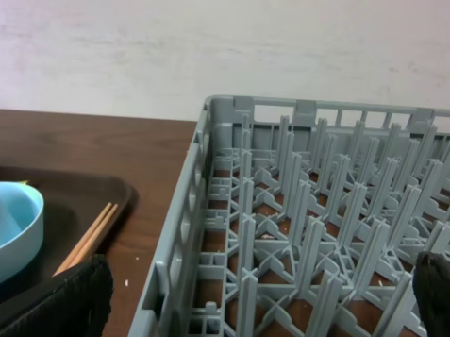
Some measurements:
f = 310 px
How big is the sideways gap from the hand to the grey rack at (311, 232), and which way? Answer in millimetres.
45 mm to the right
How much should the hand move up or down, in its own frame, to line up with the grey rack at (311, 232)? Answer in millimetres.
81 mm down
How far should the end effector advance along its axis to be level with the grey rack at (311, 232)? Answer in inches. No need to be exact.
5 in
